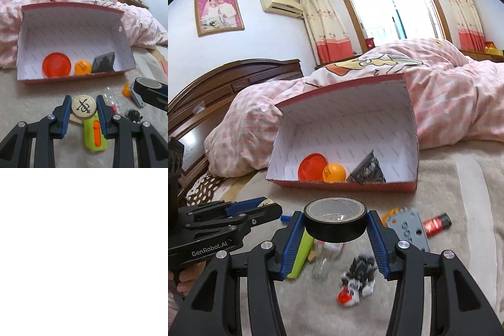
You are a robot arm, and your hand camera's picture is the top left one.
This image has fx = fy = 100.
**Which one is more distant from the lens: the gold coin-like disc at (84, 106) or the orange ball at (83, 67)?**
The farther one is the orange ball.

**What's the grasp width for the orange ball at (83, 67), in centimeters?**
Somewhere near 3.8cm.

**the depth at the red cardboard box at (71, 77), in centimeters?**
Estimated at 19.5cm.

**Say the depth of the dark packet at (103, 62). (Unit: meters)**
Approximately 0.234m.

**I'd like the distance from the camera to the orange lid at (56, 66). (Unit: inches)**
Roughly 8.5in from the viewpoint.

